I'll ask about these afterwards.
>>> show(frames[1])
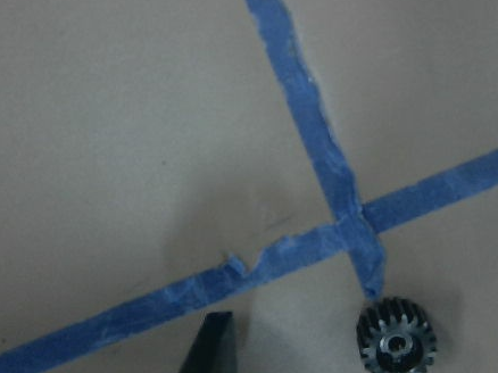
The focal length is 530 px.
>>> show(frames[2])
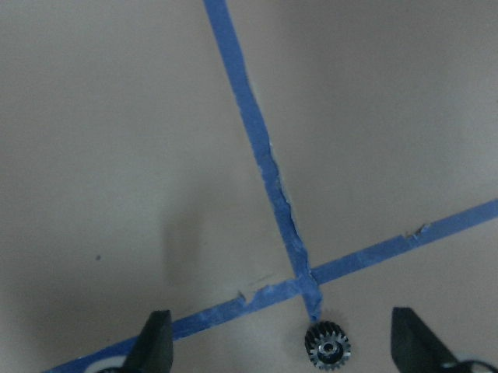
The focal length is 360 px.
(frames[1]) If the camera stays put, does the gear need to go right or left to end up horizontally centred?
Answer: left
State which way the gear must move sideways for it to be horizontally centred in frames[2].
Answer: left
